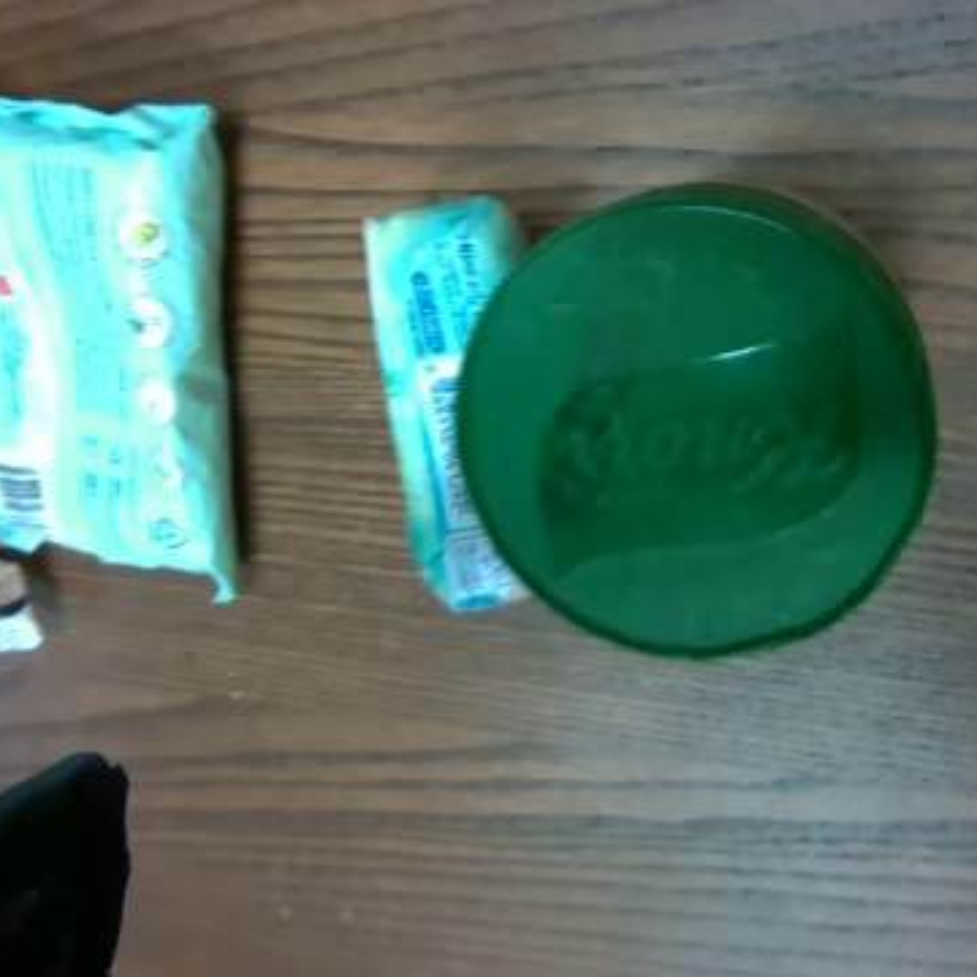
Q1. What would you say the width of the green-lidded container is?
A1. approx. 0.063m

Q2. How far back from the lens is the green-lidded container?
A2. approx. 0.116m

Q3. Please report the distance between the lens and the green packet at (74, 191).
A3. approx. 0.194m

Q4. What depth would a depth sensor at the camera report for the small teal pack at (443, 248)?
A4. approx. 0.153m

